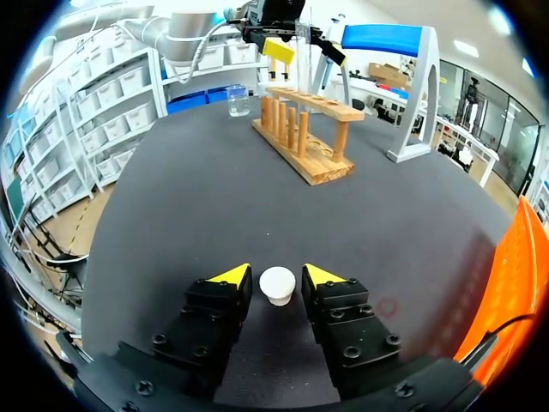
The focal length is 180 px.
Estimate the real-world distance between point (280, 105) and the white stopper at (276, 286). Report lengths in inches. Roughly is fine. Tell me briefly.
That's roughly 9 in.
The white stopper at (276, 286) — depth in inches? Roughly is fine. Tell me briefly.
I'd say 4 in.
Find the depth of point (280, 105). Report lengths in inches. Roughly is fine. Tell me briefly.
Estimated at 10 in.
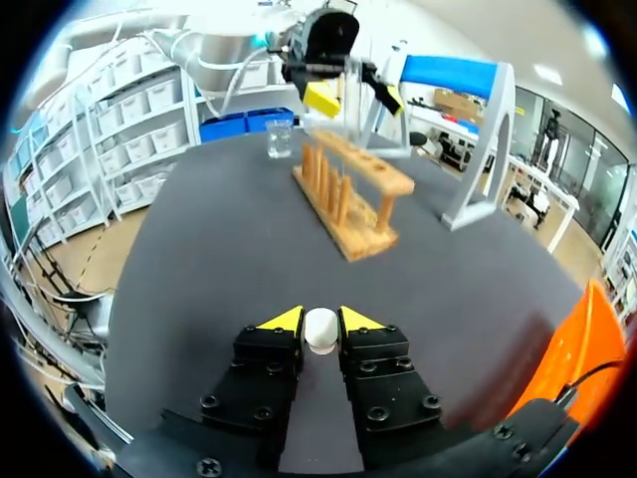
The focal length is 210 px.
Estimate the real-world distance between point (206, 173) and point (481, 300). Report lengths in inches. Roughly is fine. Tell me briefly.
That's roughly 21 in.
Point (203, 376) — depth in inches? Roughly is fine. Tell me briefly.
I'd say 5 in.
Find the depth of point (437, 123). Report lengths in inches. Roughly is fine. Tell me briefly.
Estimated at 65 in.
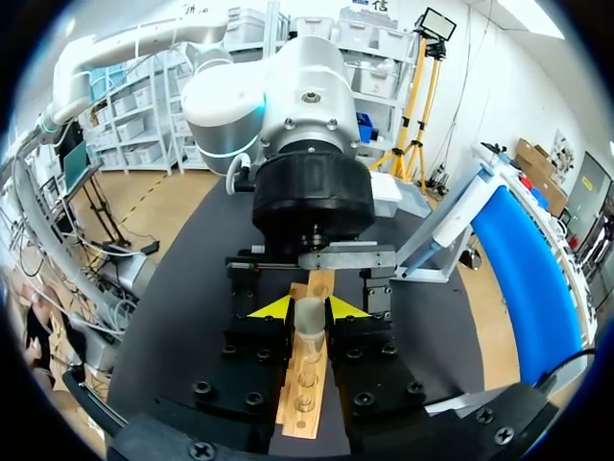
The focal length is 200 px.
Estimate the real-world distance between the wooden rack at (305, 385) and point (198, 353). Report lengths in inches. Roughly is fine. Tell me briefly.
That's roughly 8 in.
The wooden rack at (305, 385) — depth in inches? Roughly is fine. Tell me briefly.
I'd say 7 in.
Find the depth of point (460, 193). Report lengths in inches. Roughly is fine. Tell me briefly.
Estimated at 9 in.
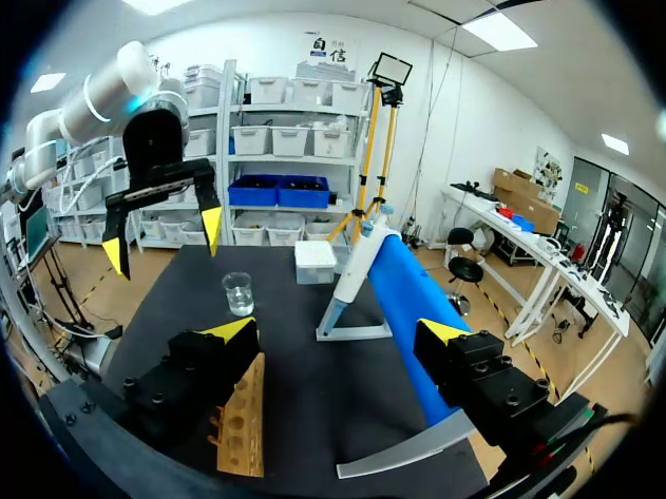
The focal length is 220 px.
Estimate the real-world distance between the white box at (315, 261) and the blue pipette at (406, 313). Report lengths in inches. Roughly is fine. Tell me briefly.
That's roughly 16 in.
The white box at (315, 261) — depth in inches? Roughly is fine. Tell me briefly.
I'd say 23 in.
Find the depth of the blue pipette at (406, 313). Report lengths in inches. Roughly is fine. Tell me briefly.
Estimated at 8 in.
